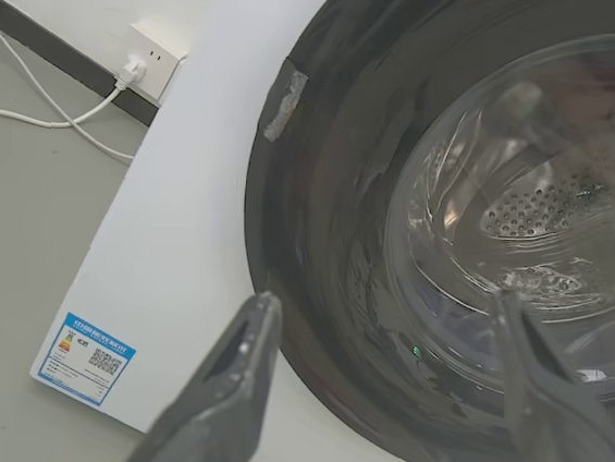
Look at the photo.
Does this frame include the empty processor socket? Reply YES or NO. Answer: NO
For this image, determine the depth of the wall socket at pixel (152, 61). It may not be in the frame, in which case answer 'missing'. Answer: approx. 1.029 m
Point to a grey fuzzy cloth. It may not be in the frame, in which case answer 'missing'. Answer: missing
